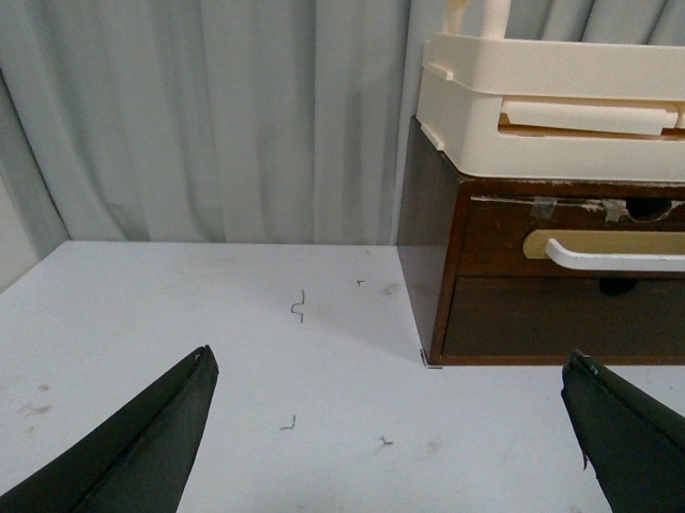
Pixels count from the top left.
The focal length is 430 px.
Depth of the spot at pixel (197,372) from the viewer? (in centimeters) approx. 9 centimeters
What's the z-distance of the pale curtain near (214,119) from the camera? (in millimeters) approx. 578 millimeters
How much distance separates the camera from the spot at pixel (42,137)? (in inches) approx. 23 inches
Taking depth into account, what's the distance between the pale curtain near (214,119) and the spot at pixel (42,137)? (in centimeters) approx. 24 centimeters
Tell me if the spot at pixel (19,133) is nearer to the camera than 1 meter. yes
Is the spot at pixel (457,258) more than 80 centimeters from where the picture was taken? no
